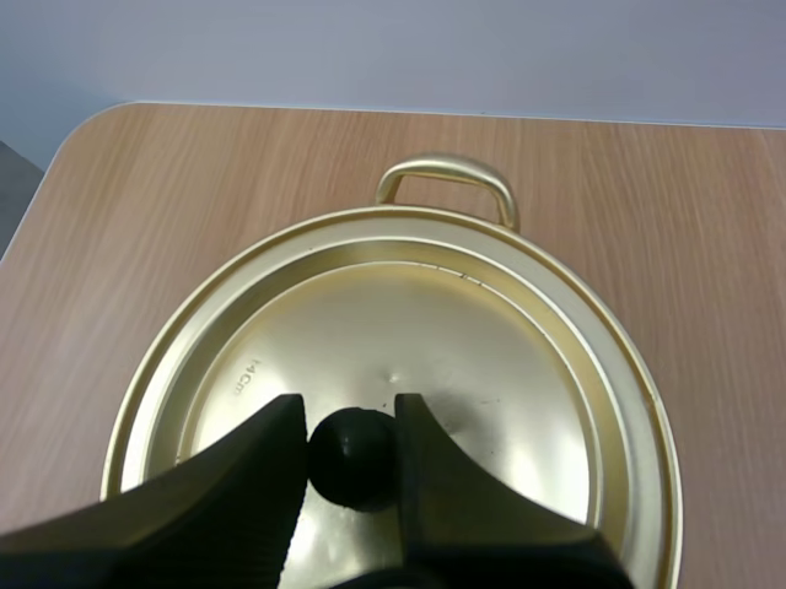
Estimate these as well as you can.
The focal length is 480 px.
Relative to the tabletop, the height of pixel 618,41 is 0.054 m.
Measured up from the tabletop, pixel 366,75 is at 0.028 m.
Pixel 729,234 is 0.000 m above the tabletop.
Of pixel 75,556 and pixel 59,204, pixel 75,556 is higher.
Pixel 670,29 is 0.060 m above the tabletop.
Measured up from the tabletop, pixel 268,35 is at 0.054 m.
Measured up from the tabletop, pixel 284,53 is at 0.042 m.
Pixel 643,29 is 0.060 m above the tabletop.
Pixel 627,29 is 0.060 m above the tabletop.
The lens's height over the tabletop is 0.226 m.
